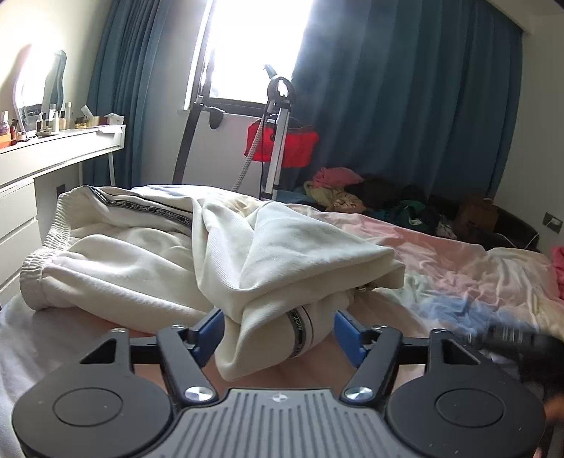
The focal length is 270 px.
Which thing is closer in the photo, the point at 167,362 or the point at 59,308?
the point at 167,362

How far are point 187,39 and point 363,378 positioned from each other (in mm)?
2207

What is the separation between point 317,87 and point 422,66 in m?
0.780

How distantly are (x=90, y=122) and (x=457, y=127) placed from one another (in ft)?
8.100

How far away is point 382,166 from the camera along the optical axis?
5.712 ft

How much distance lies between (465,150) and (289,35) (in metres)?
1.529

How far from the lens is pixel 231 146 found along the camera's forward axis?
187.2 centimetres

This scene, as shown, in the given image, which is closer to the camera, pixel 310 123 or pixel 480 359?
pixel 480 359

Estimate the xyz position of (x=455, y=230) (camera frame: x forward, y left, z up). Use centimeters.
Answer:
(150.9, -111.8, 0.7)

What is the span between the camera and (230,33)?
5.353 ft

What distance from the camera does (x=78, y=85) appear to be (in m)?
1.305

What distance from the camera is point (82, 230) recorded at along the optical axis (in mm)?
382

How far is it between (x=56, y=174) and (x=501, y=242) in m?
2.726

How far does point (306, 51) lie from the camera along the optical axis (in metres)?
1.534

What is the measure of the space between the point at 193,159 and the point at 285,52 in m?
1.040

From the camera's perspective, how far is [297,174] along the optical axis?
1.714 meters

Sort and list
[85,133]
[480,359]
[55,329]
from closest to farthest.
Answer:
[480,359] → [55,329] → [85,133]

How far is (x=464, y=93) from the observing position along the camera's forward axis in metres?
1.497

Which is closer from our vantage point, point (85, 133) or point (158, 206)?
point (158, 206)

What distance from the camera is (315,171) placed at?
5.759ft

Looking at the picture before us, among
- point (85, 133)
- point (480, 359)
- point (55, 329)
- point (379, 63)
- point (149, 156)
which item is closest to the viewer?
point (480, 359)

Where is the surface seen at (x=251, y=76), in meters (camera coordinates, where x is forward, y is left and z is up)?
(1.745, 0.213, 1.100)

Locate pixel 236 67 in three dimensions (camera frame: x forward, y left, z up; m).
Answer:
(1.730, 0.324, 1.184)
